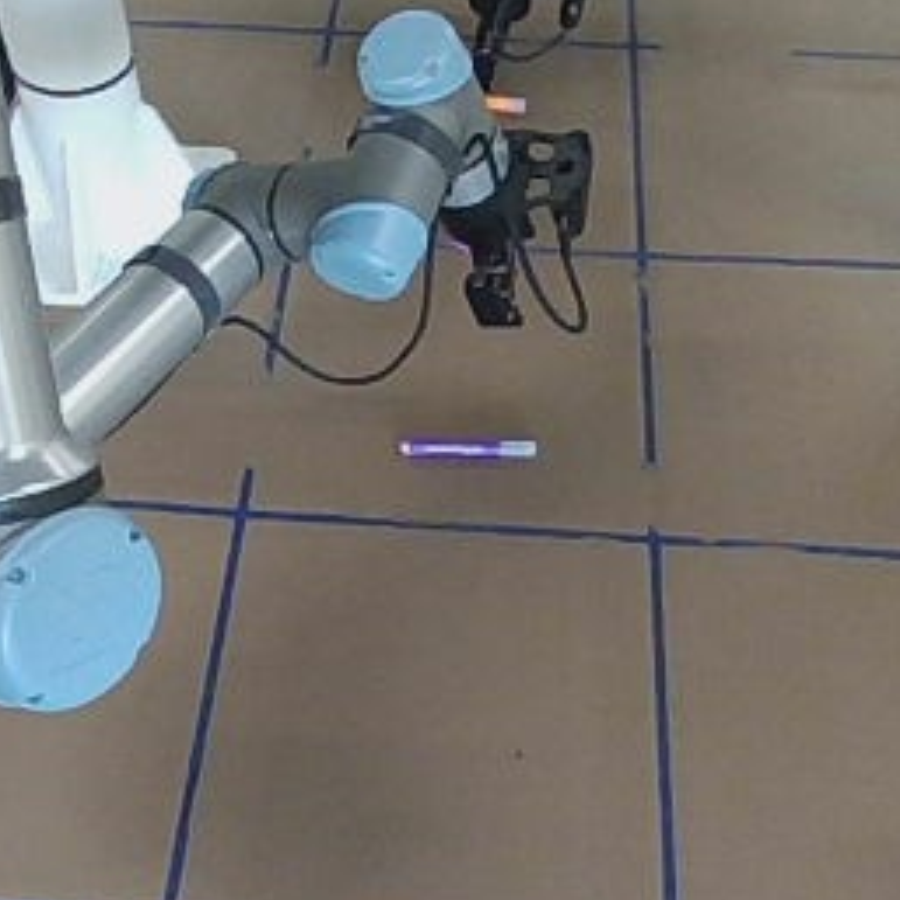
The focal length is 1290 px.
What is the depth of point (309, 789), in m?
1.09
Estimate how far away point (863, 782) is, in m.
1.09
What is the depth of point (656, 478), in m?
1.28
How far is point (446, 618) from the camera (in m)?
1.19
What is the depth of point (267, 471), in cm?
128.8
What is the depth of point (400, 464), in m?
1.29
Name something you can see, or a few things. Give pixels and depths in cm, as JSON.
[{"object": "purple highlighter pen", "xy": [418, 446], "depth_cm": 129.5}]
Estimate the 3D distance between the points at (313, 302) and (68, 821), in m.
0.64
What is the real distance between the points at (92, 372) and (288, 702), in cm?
37.8
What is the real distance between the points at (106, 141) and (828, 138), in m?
0.87
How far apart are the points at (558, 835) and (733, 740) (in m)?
0.18
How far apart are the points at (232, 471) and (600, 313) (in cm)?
43.8
